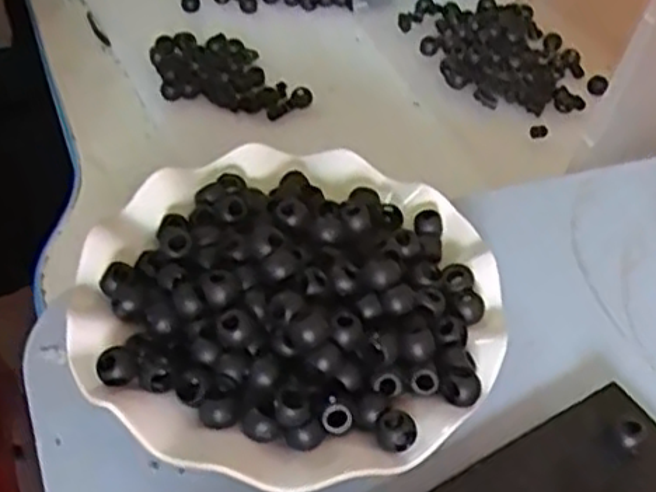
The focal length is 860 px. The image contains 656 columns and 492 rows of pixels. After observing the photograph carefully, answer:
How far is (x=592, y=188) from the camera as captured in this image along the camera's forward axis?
0.481 meters

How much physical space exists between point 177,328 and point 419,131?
0.298 m

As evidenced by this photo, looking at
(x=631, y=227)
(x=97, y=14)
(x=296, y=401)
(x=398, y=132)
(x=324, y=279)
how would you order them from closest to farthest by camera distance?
(x=296, y=401) < (x=324, y=279) < (x=631, y=227) < (x=398, y=132) < (x=97, y=14)

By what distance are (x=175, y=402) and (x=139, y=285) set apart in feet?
0.192

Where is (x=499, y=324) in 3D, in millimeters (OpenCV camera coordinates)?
(77, 35, 382)

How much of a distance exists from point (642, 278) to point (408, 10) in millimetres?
369

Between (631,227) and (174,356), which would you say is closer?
(174,356)

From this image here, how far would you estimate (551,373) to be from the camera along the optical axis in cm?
38.0

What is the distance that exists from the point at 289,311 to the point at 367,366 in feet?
0.128

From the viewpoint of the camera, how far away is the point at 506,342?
368mm

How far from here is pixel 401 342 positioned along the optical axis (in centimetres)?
34.7

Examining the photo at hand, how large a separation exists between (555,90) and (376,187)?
0.292 meters

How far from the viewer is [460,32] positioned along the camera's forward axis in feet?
2.275

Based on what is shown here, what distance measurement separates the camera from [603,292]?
41.8 centimetres

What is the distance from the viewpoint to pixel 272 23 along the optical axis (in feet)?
2.345

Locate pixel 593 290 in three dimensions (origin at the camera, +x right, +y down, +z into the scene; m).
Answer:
(0.131, 0.022, 0.417)

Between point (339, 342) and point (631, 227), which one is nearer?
point (339, 342)

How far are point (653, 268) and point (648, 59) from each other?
119mm

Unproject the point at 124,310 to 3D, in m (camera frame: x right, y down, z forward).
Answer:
(-0.086, 0.027, 0.363)

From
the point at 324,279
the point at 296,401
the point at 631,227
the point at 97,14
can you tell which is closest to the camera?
the point at 296,401

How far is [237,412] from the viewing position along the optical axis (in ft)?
1.104

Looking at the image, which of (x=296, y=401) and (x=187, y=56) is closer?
(x=296, y=401)

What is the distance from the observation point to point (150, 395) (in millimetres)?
338
